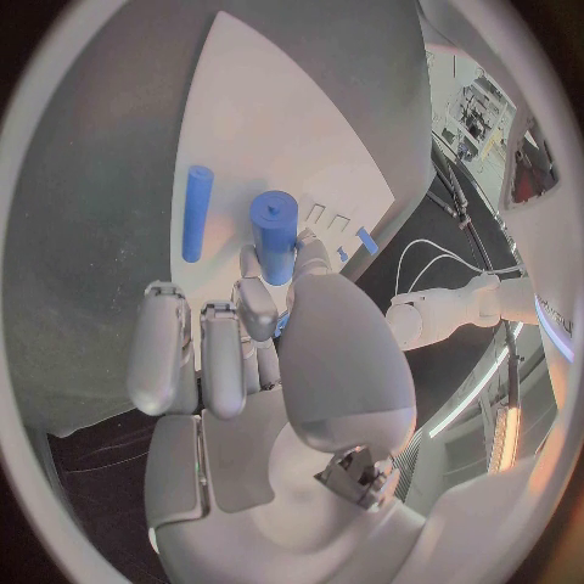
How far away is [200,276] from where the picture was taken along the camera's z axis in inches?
5.31

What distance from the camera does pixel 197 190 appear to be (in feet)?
0.235

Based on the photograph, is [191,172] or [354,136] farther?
[354,136]

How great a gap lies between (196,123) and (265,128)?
0.041m

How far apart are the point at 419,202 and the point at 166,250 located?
812mm

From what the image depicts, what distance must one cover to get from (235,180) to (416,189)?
53.7 cm

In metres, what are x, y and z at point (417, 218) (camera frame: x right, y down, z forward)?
(0.586, -0.260, 0.564)

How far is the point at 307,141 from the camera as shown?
0.337 feet

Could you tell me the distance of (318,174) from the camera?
0.436 feet

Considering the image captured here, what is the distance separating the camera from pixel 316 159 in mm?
120

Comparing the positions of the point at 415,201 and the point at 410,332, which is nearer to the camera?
the point at 410,332

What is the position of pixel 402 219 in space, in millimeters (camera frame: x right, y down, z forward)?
(435, -215, 504)

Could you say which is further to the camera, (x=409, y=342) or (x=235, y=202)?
(x=409, y=342)

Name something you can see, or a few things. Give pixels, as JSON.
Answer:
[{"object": "blue cylinder", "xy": [276, 234]}]

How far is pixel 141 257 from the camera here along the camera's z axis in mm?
88

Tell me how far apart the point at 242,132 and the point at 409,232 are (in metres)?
0.795

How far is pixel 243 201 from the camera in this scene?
0.362 feet

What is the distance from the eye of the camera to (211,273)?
0.461 ft
